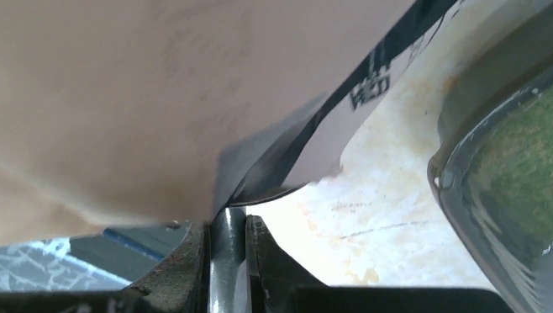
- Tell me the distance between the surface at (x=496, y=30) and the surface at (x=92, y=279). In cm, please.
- 39.6cm
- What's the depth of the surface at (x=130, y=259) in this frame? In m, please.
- 0.335m
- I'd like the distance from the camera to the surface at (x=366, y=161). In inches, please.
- 10.8in
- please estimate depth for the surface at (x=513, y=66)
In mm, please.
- 183mm
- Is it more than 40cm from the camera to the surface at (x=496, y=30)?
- No
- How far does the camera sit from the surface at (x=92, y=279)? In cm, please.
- 35.5cm
